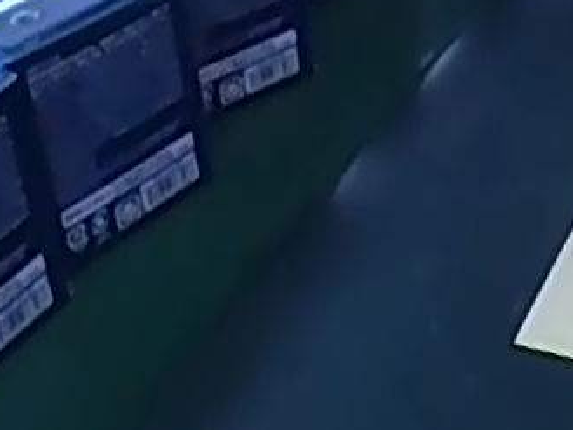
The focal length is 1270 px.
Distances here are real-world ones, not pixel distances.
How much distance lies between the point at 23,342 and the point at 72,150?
67 mm

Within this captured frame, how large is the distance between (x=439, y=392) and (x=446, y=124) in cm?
29.4

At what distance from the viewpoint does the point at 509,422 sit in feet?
1.228

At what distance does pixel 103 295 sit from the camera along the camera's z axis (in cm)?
45.7

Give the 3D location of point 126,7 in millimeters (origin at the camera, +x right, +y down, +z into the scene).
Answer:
(-55, -71, 438)

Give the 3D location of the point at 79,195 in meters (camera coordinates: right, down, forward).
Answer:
(-0.072, -0.007, 0.453)

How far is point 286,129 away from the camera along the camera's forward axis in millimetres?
549

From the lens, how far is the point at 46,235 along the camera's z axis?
44.1cm

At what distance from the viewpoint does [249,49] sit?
53.4 centimetres

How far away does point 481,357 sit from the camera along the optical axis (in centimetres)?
39.2

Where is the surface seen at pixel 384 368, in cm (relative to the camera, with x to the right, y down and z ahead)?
(3.0, 4.7, 39.6)

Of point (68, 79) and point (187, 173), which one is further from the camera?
point (187, 173)

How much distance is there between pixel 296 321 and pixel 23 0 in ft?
0.466

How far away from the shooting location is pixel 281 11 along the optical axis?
53.6cm

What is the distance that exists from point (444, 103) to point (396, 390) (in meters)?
0.304

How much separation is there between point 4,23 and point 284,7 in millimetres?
149

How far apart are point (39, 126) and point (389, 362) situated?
140 mm

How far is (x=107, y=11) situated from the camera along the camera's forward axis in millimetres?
434

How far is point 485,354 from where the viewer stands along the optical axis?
15.52 inches
